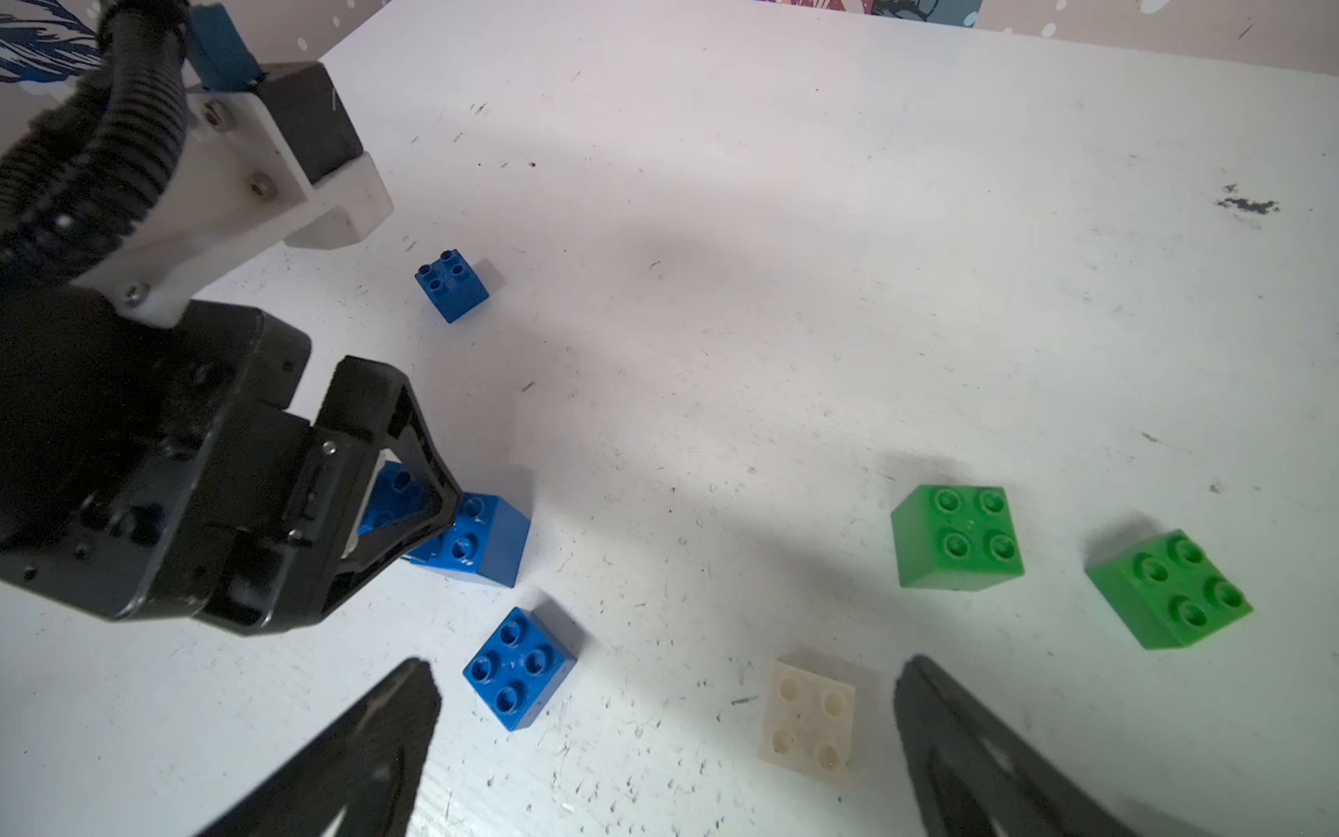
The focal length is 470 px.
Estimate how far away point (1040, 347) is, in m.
0.253
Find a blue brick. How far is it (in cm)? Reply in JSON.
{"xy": [481, 547], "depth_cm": 20.0}
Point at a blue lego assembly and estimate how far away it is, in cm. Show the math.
Pixel: (518, 669)
Edge pixels: (484, 643), (551, 697)
Apparent span = sqrt((551 - 484)**2 + (697 - 643)**2) = 86 px
True span ~ 3.5 cm
Distance = focal length * true span / apparent span = 470 * 3.5 / 86 = 19.1 cm
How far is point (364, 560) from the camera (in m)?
0.143
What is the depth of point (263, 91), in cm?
13.2
